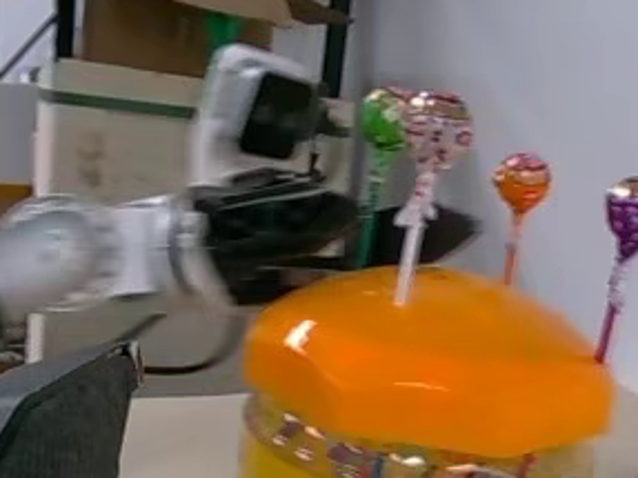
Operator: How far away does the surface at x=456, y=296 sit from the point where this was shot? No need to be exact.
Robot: 34 centimeters
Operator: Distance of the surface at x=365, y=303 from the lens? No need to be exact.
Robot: 33 centimeters
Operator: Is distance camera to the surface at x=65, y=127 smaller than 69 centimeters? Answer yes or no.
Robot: no
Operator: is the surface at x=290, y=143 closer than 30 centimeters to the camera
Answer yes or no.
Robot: no
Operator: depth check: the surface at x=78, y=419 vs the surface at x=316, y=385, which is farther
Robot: the surface at x=316, y=385
